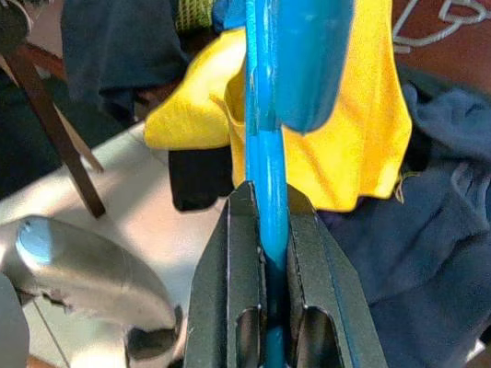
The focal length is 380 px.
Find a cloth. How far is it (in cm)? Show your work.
Position in the image: (122, 43)
Opposite edges: (65, 3), (174, 25)
Size in the image = sqrt((174 - 65)^2 + (25 - 3)^2) = 111 px
Actual size: about 14.4 cm
Distance = focal length * actual size / size in the image = 380 * 14.4 / 111 = 49.3 cm
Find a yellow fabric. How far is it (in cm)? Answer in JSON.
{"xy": [344, 161], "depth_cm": 30.5}
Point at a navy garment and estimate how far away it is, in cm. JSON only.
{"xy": [438, 257], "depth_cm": 28.3}
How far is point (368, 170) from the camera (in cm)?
32.7
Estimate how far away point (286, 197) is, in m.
0.080
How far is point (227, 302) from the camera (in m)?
0.066
